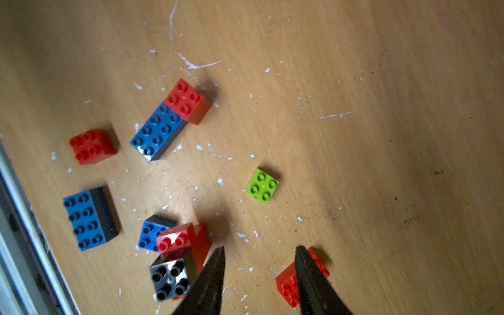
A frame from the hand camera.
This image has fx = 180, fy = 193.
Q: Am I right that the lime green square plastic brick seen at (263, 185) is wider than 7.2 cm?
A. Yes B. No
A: B
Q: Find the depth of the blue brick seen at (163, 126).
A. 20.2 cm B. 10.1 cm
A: A
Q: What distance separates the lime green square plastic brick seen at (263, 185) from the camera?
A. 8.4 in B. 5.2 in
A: A
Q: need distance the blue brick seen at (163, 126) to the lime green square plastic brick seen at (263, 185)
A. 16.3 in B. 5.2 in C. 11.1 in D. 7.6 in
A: B
